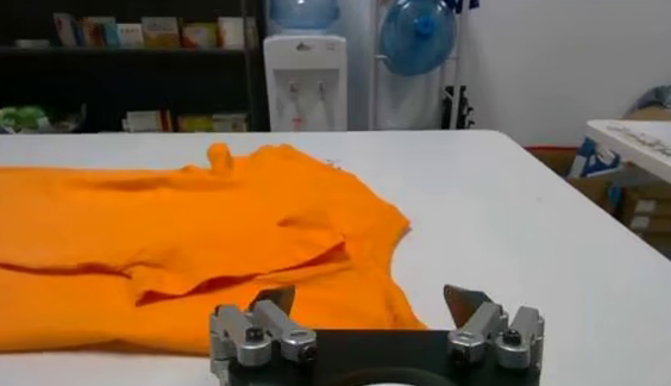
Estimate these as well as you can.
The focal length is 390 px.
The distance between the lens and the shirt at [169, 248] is 13.1 in.
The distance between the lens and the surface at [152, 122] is 70.5 in.
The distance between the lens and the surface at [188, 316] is 10.1 in.
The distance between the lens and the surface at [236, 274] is 11.7 in.
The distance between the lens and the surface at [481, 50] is 70.2 in.
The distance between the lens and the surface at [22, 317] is 10.2 in.
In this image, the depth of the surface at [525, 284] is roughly 11.1 in.
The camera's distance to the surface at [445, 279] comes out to 11.5 in.
